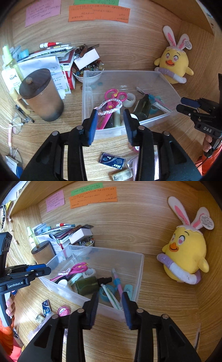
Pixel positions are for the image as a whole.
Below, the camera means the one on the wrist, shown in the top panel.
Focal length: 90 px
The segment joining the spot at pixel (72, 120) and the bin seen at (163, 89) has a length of 297 mm.
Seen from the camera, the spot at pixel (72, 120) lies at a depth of 196 mm.
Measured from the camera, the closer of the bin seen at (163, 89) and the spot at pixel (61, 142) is the spot at pixel (61, 142).
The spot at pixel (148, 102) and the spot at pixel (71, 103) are 215 mm apart.
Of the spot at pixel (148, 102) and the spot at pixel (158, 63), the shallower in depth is the spot at pixel (148, 102).
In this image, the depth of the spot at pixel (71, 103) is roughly 233 mm.
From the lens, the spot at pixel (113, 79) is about 258 mm away.
